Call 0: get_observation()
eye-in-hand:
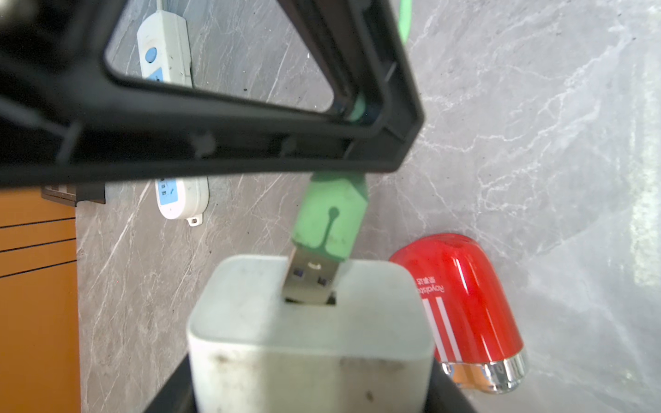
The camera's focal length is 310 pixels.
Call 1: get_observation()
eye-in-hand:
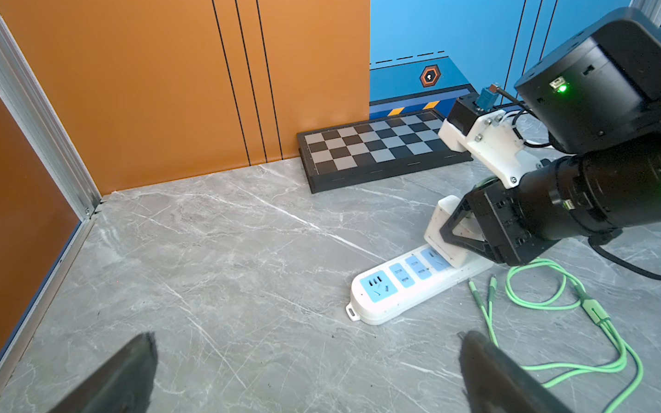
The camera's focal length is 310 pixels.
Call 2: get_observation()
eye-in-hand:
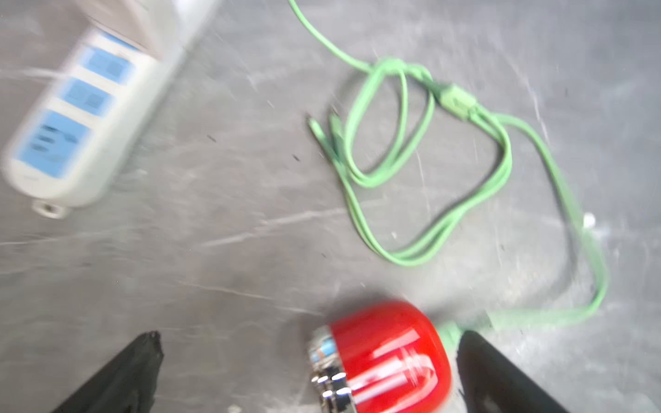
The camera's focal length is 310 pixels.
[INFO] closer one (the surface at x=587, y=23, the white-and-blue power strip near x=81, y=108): the white-and-blue power strip near x=81, y=108
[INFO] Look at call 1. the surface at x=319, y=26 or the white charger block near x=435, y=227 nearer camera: the white charger block near x=435, y=227
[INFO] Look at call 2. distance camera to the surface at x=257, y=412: 18.8 cm
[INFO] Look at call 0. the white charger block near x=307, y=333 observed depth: 6.9 cm
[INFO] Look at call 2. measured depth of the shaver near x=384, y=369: 15.9 cm
